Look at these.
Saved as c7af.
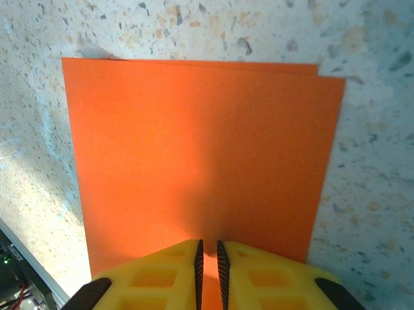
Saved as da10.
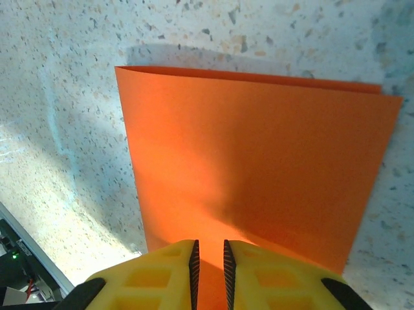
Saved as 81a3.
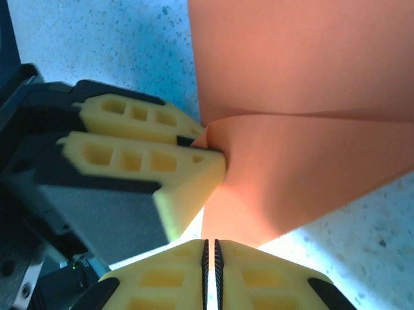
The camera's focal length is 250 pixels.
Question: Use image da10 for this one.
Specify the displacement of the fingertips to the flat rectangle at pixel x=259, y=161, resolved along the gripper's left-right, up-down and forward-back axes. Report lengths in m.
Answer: To get to the flat rectangle at pixel x=259, y=161: 0.015 m to the right, 0.034 m up and 0.006 m forward.

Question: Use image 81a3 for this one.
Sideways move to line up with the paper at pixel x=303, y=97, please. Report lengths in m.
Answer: 0.031 m to the right, roughly.

